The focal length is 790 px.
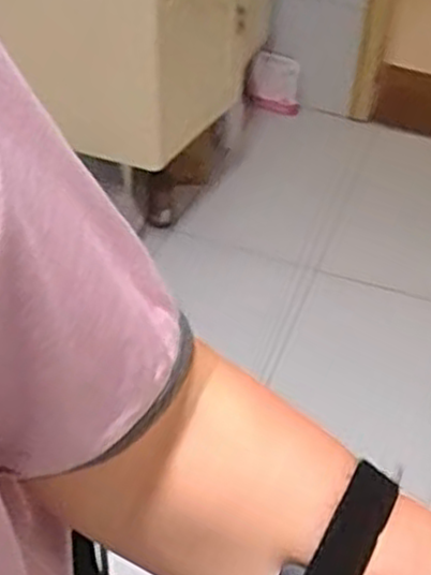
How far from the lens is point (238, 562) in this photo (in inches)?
12.23

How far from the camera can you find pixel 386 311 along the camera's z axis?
6.400 ft

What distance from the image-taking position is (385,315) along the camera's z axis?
1.954 metres

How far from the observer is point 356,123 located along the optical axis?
2.310 meters

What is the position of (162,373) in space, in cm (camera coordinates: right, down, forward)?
(-1.9, 3.1, 29.4)

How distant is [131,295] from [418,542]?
0.149m

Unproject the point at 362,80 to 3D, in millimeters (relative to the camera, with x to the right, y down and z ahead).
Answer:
(429, -600, 2239)

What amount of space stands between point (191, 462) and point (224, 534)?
0.100ft

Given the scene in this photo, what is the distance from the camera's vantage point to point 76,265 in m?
0.260

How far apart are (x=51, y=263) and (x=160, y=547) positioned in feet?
0.443

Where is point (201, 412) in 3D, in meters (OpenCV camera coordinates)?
(-0.005, 0.050, 0.322)

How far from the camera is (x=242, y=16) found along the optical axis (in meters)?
1.649

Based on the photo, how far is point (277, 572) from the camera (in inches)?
12.19

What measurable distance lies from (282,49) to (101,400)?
6.910 ft

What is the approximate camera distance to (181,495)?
0.314 m

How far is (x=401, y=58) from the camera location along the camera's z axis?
2.689 metres
